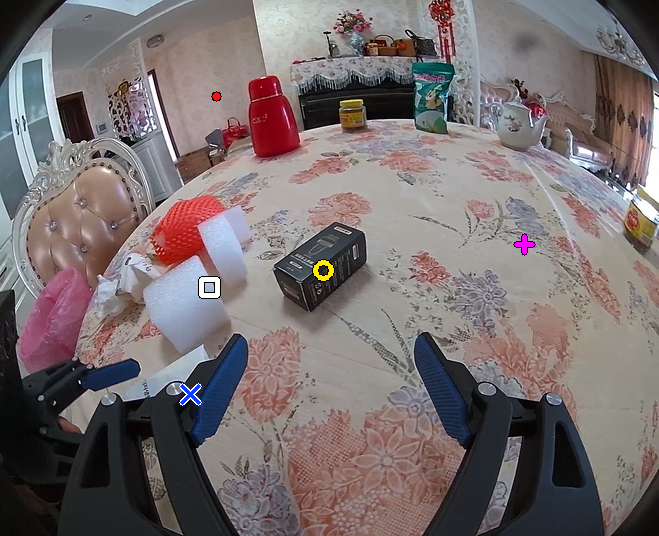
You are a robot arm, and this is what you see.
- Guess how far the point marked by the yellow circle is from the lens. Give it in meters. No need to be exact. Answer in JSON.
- {"value_m": 0.21}
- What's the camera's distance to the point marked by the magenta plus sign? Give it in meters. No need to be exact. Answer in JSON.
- {"value_m": 0.25}
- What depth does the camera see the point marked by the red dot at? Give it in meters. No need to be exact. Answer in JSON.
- {"value_m": 2.90}
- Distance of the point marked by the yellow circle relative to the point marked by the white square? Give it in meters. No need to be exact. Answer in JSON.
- {"value_m": 0.10}
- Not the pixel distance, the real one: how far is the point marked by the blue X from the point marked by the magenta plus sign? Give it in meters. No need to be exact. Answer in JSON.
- {"value_m": 0.35}
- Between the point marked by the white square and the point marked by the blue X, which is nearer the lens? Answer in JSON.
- {"value": "point marked by the blue X"}
